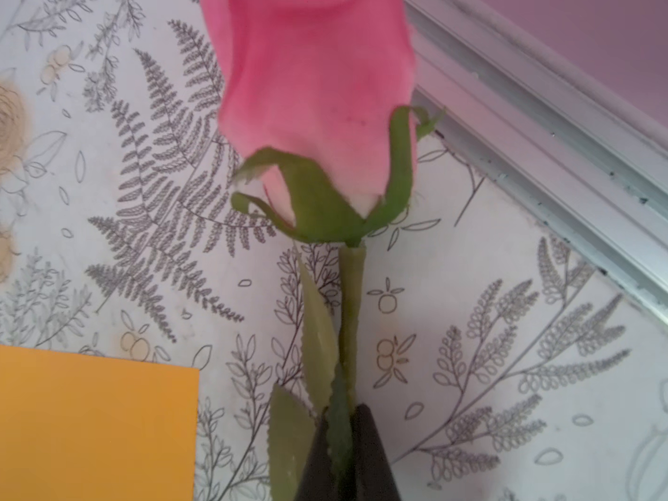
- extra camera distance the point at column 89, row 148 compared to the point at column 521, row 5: 4.1 cm
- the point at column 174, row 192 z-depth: 12.4 cm
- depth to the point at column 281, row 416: 10.6 cm
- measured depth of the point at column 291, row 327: 10.7 cm
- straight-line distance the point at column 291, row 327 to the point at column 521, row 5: 12.1 cm
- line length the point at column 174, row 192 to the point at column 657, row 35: 16.3 cm
